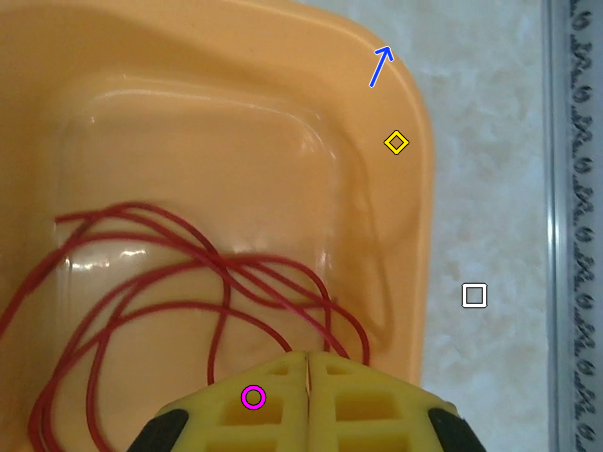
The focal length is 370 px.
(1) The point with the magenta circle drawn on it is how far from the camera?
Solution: Approx. 71mm.
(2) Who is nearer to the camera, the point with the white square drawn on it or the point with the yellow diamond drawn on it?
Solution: The point with the yellow diamond drawn on it.
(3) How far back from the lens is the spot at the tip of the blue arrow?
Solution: Approx. 138mm.
